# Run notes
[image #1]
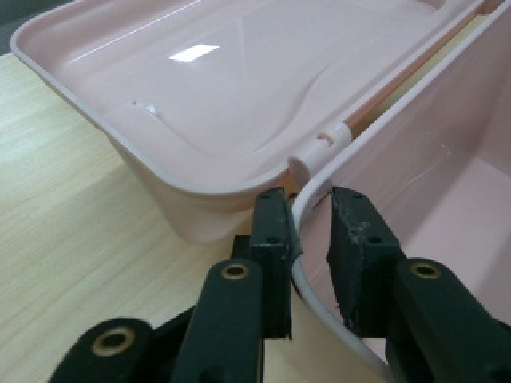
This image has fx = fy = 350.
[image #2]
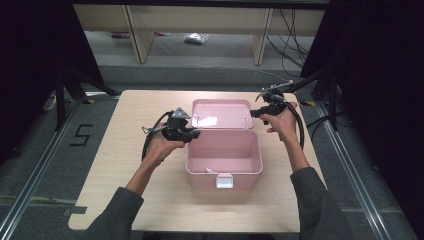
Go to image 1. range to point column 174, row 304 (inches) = 7.9
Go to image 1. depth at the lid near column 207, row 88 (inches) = 8.4
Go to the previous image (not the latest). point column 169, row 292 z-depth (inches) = 8.0
